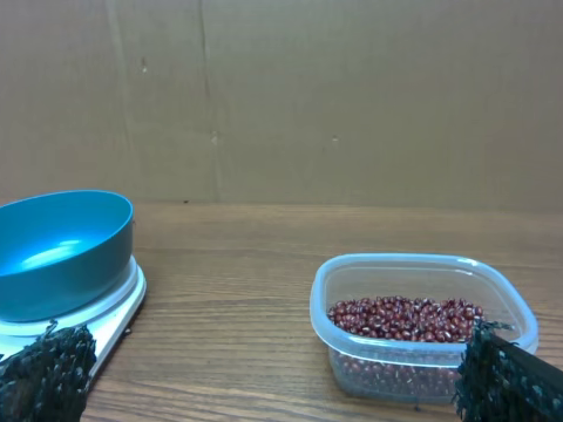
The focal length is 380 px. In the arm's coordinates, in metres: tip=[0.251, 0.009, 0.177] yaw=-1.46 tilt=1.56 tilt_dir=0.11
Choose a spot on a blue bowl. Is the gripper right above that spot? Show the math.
Blue bowl: pixel (48, 232)
Going straight down, the gripper lands: below the picture
Error right in the picture ≈ -0.264 m
Error up in the picture ≈ 0.299 m
Picture right, in the arm's axes = (cos(yaw), sin(yaw)) = (cos(-1.46), sin(-1.46)) = (0.111, -0.994)
Picture up, in the arm's axes = (-sin(yaw), cos(yaw)) = (0.994, 0.111)
Move = error right · picture right + error up · picture up = -0.264 · (0.111, -0.994) + 0.299 · (0.994, 0.111) = (0.268, 0.296) m
Goal = tip + move = (0.251, 0.009) + (0.268, 0.296) = (0.519, 0.305) m
Length of the move = √(0.268² + 0.296²) = 0.399 m
Lined up (within 0.02 m)? 0.399 ≥ 0.02, so no
